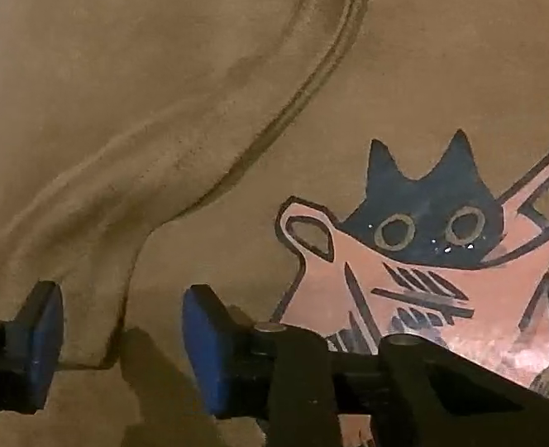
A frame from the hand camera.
Prompt: Is the surface at 368,294 more than 8 centimetres from where the picture was taken? Answer yes or no.
Response: Yes

Prompt: what depth is the surface at 382,210 at
Response: Roughly 18.3 centimetres

Prompt: Can you tell how far the surface at 297,199 is from the camera?
Response: Roughly 19.6 centimetres

Prompt: Can you estimate how far the surface at 368,294 is from the surface at 297,199?
Response: Roughly 4.0 centimetres

Prompt: Please compute the straight-line distance between the surface at 301,300 and the surface at 281,350.
Response: Roughly 9.1 centimetres

Prompt: the depth at the surface at 206,2?
Response: Roughly 22.5 centimetres

